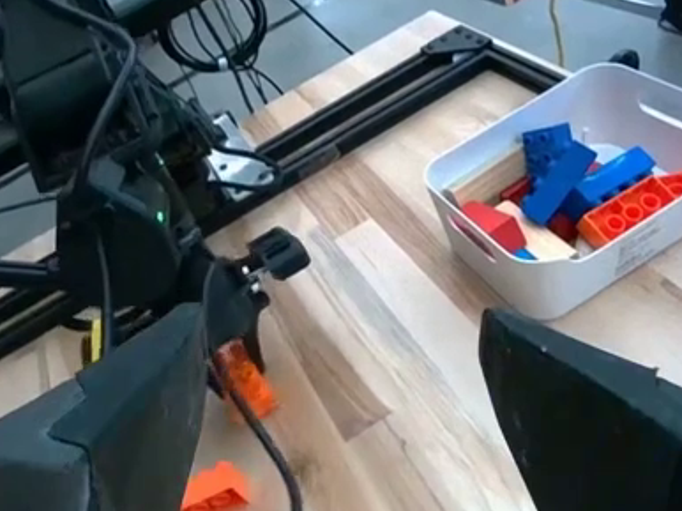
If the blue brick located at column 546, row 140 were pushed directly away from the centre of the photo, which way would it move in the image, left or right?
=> Right
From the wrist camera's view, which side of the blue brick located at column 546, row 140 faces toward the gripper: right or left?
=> Left
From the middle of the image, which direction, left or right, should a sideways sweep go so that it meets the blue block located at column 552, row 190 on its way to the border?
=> Right
